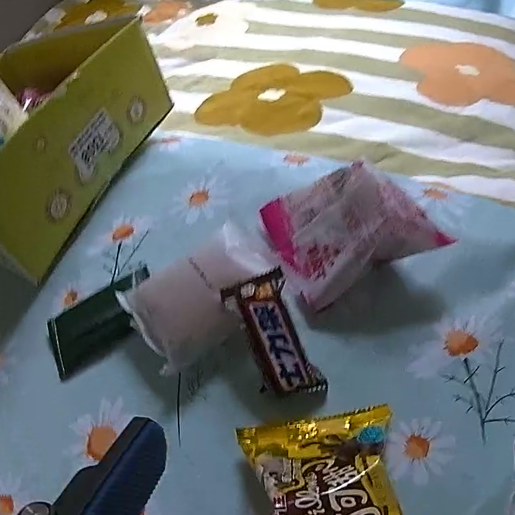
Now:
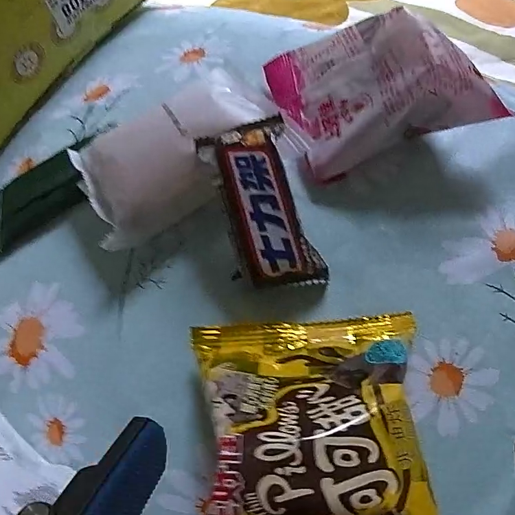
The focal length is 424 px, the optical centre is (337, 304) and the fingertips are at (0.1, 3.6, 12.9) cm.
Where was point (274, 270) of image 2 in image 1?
[290, 386]
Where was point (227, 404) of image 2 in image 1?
[273, 478]
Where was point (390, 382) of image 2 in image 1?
[373, 454]
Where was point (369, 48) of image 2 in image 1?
[340, 199]
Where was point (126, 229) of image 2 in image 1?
[176, 360]
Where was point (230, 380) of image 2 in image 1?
[271, 462]
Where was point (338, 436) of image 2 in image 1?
[342, 490]
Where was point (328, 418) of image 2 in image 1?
[335, 480]
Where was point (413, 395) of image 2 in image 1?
[391, 461]
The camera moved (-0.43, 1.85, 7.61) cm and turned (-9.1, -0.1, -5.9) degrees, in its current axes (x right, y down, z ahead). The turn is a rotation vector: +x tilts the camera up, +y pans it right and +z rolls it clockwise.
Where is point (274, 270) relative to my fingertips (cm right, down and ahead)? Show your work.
In image 1: (290, 386)
Lens distortion: small
With the camera's turn undone = (290, 386) rotated by (9.1, 0.1, 5.9) degrees = (287, 313)
Parallax in y = 313 - 270 = 43 px
Pixels from centre = 313 - 304 = 9 px
Depth = (focal length · move down - pixels from centre · move ahead) / parallax = (424 · 1.85 - 9 · 7.61) / 43 = (784.4 - 68.49) / 43 = 715.91 / 43 = 16.6 cm
Right of the camera = (x - centre x) · depth / focal length = (274 - 337) · 16.6 / 424 = -2.5 cm
Down from the camera = (y - centre y) · depth / focal length = (270 - 304) · 16.6 / 424 = -1.3 cm
From the fingertips = (right, down, depth) - fingertips = (-2.5, -1.3, 16.6) - (0.1, 3.6, 12.9) = (-2.6, -4.9, 3.7) cm
If I closed now, would that point be between the fingertips? no
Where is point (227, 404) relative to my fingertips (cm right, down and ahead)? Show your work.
In image 1: (273, 478)
Lens distortion: too large to triangulate
Estimated depth ≈ 11.8 cm
Right of the camera ≈ -3.2 cm
Down from the camera ≈ 2.9 cm
From the fingertips = (right, down, depth) - fingertips = (-3.2, 2.9, 11.8) - (0.1, 3.6, 12.9) = (-3.3, -0.7, -1.1) cm
If I closed now, would that point be between the fingertips? maybe
